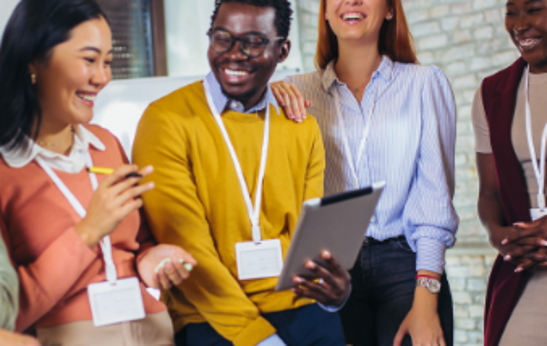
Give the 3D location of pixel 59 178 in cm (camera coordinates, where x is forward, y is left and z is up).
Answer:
(153, 41, -1)

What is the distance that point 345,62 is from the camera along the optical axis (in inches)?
88.2

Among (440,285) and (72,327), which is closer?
(72,327)

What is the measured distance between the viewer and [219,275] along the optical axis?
5.69ft

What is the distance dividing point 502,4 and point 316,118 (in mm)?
3695

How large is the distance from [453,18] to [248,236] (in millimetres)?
4218

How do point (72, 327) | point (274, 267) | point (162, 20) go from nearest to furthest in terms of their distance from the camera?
point (72, 327), point (274, 267), point (162, 20)

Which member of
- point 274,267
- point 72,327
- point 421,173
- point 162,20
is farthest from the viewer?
point 162,20

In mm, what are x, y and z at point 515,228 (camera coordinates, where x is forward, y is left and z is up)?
(1964, -595, -138)

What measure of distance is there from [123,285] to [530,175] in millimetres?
1119

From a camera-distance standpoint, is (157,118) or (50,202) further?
(157,118)

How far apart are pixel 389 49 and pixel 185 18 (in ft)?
7.80

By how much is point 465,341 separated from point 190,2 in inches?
119

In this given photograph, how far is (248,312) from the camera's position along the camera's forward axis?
68.1 inches

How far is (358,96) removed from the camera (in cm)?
220

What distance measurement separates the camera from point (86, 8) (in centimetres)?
154

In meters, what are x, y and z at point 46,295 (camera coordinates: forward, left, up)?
(1.42, 0.41, -0.22)

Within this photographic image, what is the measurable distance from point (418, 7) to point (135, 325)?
15.4ft

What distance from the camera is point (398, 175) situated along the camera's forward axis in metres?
2.12

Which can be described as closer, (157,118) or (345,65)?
(157,118)

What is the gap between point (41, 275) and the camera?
142cm

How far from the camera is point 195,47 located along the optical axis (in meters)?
4.41

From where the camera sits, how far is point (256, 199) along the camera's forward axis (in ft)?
5.96
